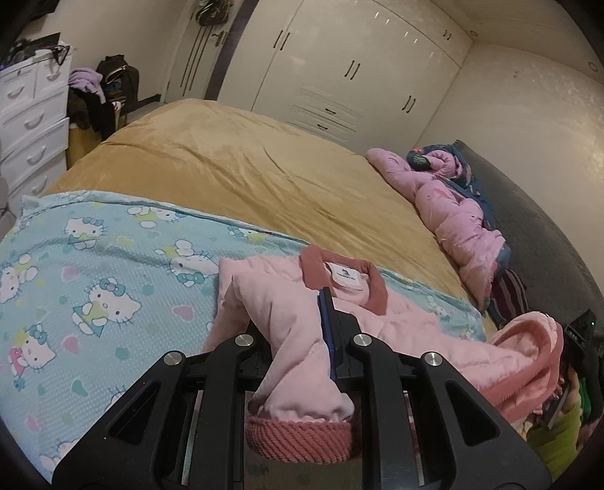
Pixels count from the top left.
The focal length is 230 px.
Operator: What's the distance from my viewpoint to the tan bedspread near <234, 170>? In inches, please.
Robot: 27.6 in.
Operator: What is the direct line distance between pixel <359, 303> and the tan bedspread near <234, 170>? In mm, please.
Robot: 544 mm.
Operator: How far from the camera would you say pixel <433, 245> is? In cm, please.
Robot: 101.0 cm.
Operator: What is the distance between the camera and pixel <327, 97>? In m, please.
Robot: 2.114 m.
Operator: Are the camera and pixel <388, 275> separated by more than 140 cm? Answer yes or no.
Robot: No.
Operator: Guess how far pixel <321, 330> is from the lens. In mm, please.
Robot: 84 mm.
